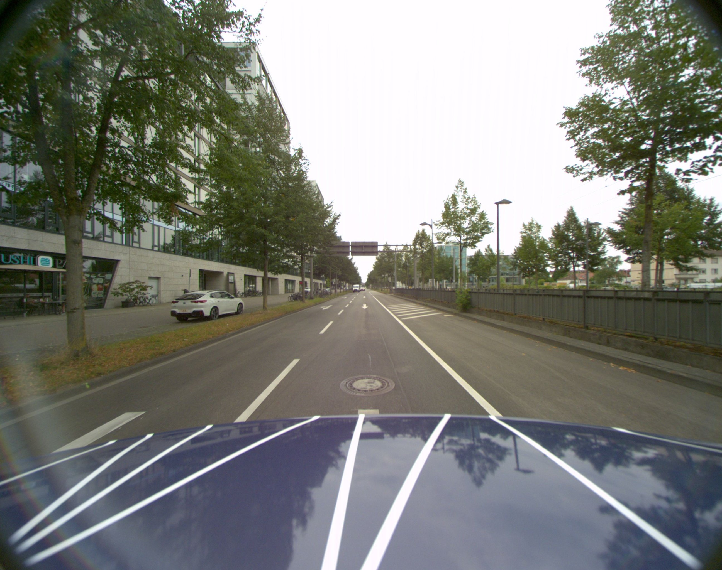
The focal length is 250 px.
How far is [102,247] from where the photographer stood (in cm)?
1836

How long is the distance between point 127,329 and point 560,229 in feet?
145

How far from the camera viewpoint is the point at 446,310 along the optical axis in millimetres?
14540

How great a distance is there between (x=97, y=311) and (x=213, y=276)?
697 inches

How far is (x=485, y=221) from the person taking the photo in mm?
14173

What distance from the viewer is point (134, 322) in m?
13.1

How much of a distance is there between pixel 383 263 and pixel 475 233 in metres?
40.0

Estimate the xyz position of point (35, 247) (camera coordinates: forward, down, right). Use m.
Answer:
(14.62, -2.32, -18.83)

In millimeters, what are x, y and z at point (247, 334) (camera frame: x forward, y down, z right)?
(9522, 1759, -4307)

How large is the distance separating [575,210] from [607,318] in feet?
127

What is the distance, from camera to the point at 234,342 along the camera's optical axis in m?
8.10

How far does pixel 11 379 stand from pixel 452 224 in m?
17.5

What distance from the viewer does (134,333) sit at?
10.4 metres

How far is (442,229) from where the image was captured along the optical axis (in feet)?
48.9

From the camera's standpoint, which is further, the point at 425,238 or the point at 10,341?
the point at 425,238

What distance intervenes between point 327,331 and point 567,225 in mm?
38865

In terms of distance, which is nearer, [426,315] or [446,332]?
[446,332]

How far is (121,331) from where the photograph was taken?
10.8 meters

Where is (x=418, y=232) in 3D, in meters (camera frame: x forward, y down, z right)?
(25.33, -5.56, 5.59)

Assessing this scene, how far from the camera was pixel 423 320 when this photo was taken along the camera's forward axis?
37.9 feet

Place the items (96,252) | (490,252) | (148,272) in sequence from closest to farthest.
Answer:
(96,252) → (148,272) → (490,252)

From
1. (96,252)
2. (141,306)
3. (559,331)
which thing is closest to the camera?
(559,331)

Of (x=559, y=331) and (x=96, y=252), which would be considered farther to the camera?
(x=96, y=252)
